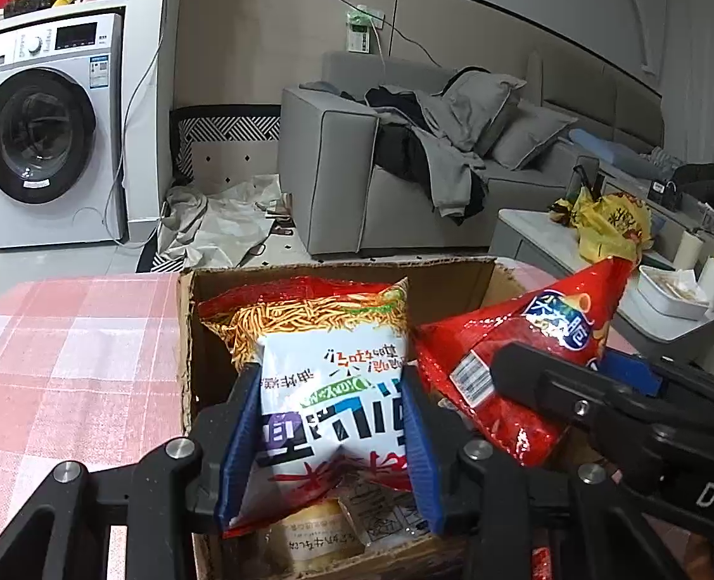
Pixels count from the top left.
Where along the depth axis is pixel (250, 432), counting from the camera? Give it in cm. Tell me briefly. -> Looking through the camera, pixel (250, 432) is about 9.5 centimeters away.
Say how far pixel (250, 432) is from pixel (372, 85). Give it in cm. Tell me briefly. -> The 3D distance between pixel (250, 432) and pixel (372, 85) comes to 206.8 centimeters.
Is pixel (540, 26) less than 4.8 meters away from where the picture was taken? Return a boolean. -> true
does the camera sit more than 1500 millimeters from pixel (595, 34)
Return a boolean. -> true
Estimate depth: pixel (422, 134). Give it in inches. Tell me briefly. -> Relative to the camera, pixel (422, 134) sits at a depth of 53.2 inches.
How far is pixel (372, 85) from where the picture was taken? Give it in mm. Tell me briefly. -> Pixel (372, 85) sits 1839 millimeters from the camera.
